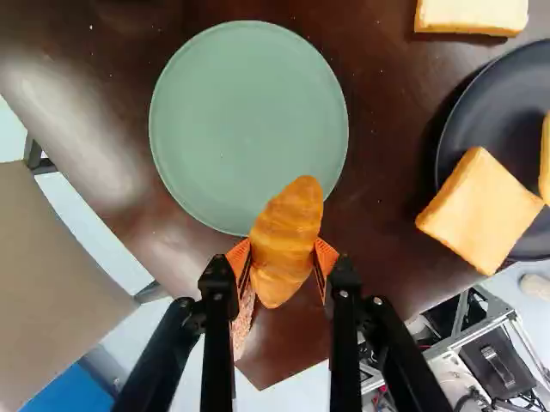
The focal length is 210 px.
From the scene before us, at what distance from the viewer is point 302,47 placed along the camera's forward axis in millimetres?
225

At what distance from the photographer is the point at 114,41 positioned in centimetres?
25.7

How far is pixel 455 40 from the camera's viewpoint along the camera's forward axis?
0.723ft

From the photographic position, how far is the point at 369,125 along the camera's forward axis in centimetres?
25.1

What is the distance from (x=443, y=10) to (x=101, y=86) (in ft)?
1.374

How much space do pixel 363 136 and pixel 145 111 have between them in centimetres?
28.9

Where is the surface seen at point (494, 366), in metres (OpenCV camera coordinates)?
(0.598, 0.433, 0.552)

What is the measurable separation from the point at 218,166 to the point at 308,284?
216 millimetres

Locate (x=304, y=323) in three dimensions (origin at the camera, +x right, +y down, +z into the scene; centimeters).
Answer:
(3.5, 17.6, 33.0)

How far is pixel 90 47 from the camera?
0.857 ft

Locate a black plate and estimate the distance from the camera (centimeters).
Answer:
(461,120), 23.0 centimeters

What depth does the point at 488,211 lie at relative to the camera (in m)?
0.229

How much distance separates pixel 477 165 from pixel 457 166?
0.018 m

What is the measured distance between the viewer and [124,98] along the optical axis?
27.3 centimetres

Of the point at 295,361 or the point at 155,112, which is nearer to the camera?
the point at 155,112

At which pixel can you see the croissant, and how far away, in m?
[288, 224], 0.168 m

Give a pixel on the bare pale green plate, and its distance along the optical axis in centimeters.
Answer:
[246,120], 25.7 centimeters

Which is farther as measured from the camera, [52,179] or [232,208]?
[52,179]

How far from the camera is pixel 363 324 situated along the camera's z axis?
0.379 feet

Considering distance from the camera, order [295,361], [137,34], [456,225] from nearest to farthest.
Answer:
[456,225]
[137,34]
[295,361]
